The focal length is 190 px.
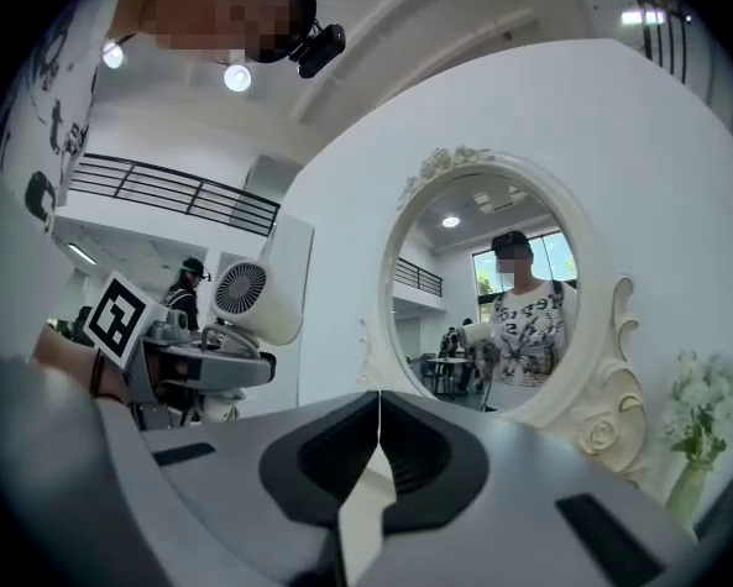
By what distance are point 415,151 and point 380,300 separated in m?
0.557

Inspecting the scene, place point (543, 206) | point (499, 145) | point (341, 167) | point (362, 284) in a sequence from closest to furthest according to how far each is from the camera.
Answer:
1. point (543, 206)
2. point (499, 145)
3. point (362, 284)
4. point (341, 167)

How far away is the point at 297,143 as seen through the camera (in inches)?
155.35

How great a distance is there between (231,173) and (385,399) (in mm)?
4927

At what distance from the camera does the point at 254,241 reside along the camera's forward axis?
9.685 ft

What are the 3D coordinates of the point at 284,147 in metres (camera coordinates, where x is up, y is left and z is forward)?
(3.632, 2.074, 3.800)

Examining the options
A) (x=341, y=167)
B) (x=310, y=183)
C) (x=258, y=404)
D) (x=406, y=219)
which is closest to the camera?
(x=406, y=219)

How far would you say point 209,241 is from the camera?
2.502m

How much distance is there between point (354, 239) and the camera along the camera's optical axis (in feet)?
2.589

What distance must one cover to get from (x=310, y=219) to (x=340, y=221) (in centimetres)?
59.3

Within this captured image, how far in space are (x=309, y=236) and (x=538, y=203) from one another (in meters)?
1.241

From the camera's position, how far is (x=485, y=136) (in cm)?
34.8

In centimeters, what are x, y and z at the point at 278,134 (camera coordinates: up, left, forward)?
(401.8, 226.4, 366.6)

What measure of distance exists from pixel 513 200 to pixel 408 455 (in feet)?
1.587

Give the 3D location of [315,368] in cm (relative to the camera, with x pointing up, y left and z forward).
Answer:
(-37.4, 25.5, 87.9)

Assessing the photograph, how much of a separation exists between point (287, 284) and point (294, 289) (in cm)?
5.5

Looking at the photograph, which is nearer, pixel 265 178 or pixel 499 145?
pixel 499 145

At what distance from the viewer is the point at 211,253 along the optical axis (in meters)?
2.506

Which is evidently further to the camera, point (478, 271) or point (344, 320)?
point (344, 320)

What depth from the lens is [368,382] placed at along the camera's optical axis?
19.98 inches

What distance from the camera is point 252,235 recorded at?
295.0cm

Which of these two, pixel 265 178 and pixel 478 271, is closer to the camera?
pixel 478 271

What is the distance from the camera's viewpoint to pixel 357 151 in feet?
3.320
